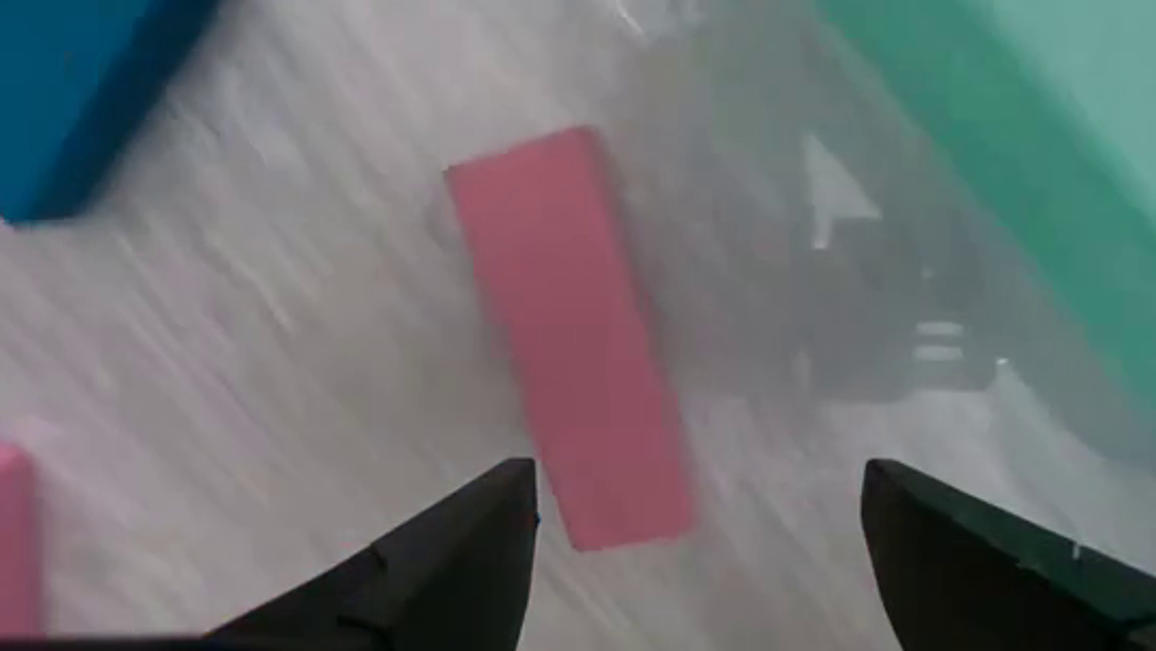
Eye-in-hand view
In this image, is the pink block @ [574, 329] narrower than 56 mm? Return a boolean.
true
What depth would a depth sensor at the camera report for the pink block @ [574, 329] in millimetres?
126 mm
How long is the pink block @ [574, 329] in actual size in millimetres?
77 mm
